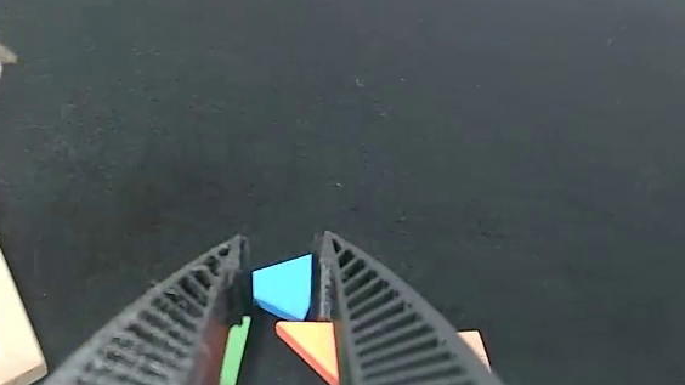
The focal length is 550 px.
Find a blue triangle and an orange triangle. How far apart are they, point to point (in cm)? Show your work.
Blue triangle: at (281, 286), depth ≈ 21.2 cm
Orange triangle: at (316, 346), depth ≈ 19.7 cm
Offset in the image plane ≈ 2.2 cm
Depth offset = 21.2 - 19.7 = 1.5 cm
Straight-line distance = √(offset in the image plane² + depth offset²) = √(2.2² + 1.5²) = 2.7 cm
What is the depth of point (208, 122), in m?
0.291
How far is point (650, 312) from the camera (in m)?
0.224
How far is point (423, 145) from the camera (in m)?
0.288
